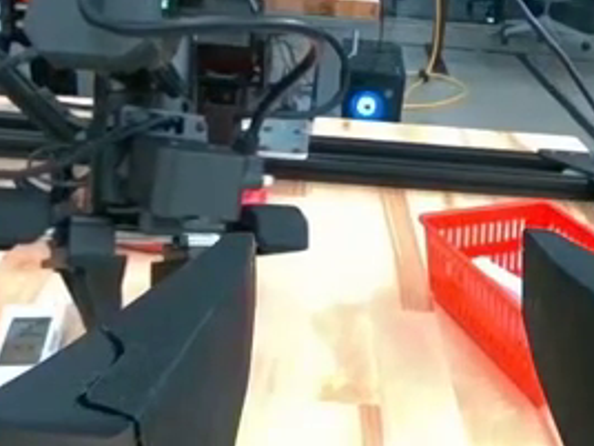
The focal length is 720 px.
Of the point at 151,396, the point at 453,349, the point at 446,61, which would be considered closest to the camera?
the point at 151,396

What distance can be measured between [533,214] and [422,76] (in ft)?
11.188

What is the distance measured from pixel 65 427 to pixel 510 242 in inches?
19.71

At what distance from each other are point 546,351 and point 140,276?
0.449m

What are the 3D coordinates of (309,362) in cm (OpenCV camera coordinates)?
(0.8, 8.2, 44.4)

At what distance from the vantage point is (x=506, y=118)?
129.12 inches

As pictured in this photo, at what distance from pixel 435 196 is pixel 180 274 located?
0.597 meters

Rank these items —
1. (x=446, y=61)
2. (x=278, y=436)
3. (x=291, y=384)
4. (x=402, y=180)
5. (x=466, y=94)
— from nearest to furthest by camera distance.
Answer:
(x=278, y=436) → (x=291, y=384) → (x=402, y=180) → (x=466, y=94) → (x=446, y=61)

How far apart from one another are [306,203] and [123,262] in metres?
0.287

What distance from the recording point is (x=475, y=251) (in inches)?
20.28

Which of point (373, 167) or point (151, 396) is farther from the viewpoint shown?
point (373, 167)

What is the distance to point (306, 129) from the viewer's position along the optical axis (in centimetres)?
72.1

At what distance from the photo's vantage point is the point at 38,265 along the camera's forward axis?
20.55 inches

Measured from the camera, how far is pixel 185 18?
0.321 m

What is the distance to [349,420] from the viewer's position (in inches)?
15.81

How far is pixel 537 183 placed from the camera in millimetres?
679

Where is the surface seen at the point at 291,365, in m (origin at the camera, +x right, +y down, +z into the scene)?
(-0.003, 0.083, 0.441)

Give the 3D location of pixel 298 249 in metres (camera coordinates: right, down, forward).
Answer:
(0.001, 0.015, 0.425)

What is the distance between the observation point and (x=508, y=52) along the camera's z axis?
14.667 ft

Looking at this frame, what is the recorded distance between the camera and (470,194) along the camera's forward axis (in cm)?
67.4

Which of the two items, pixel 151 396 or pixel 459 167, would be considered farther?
pixel 459 167

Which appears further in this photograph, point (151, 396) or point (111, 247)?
point (111, 247)

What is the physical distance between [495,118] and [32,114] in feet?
9.473
